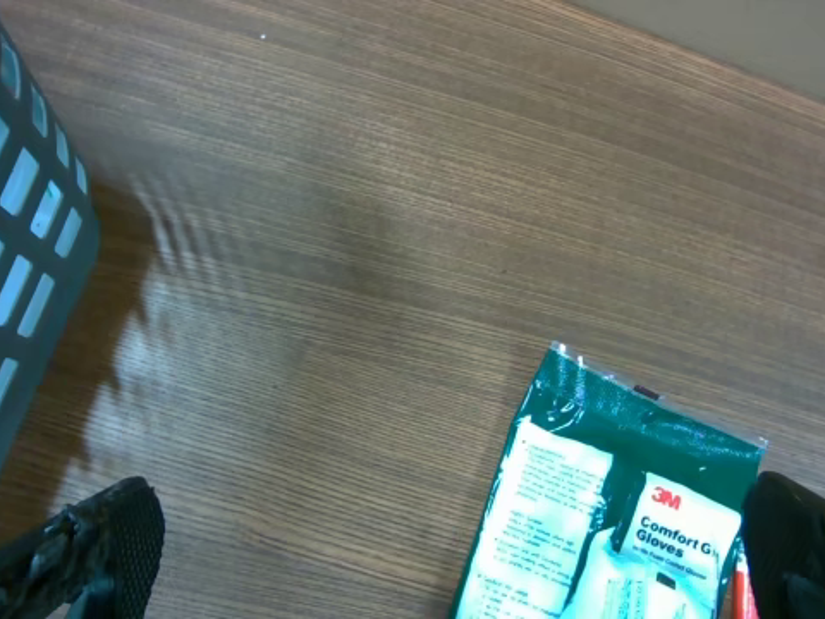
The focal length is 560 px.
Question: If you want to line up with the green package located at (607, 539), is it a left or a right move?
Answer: right

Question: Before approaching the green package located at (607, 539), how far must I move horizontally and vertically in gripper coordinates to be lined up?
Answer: 7.8 cm to the right, 15.5 cm down

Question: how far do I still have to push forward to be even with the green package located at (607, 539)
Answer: around 13.1 cm

